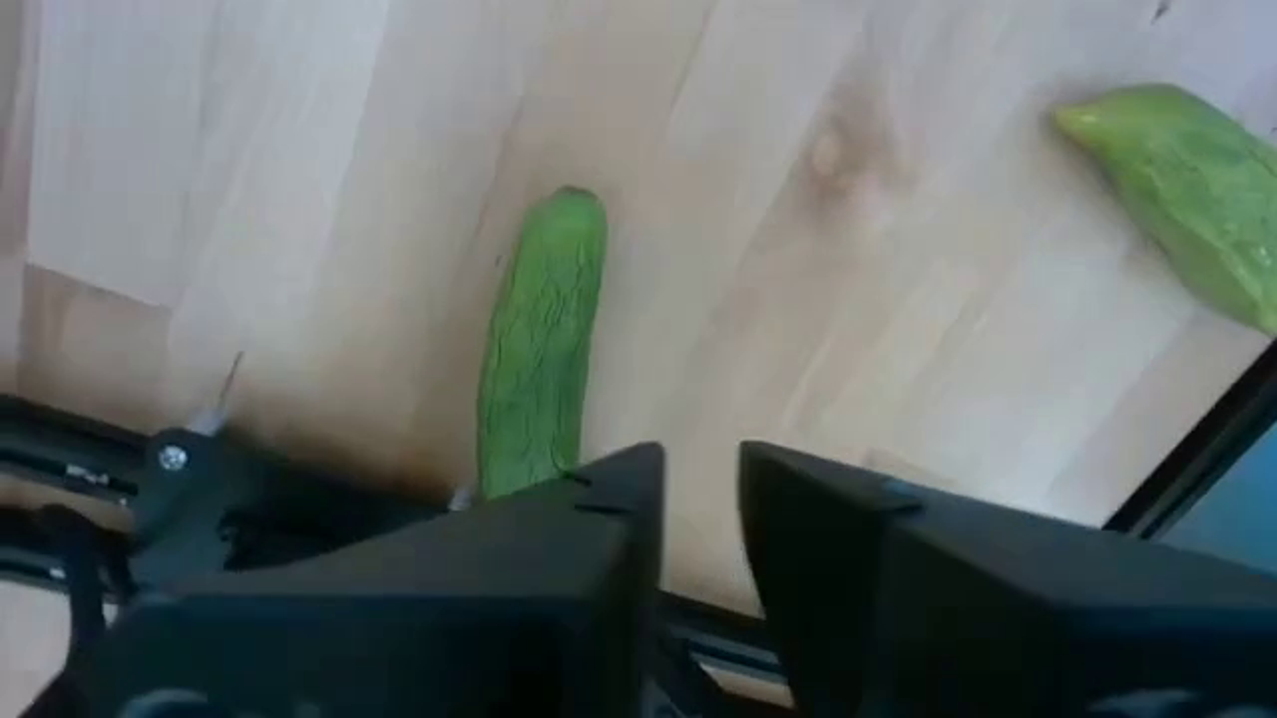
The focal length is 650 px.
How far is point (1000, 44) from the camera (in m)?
0.223
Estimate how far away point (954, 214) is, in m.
0.246
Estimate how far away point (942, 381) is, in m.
0.277
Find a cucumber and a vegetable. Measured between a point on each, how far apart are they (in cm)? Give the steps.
Cucumber: at (547, 302), depth ~ 21.4 cm
Vegetable: at (1190, 168), depth ~ 21.2 cm
Gap across the image ~ 21.8 cm
Depth gap = 21.4 - 21.2 = 0.2 cm
Straight-line distance = sqrt(gap across the image**2 + depth gap**2) = sqrt(21.8**2 + 0.2**2) = 21.8 cm
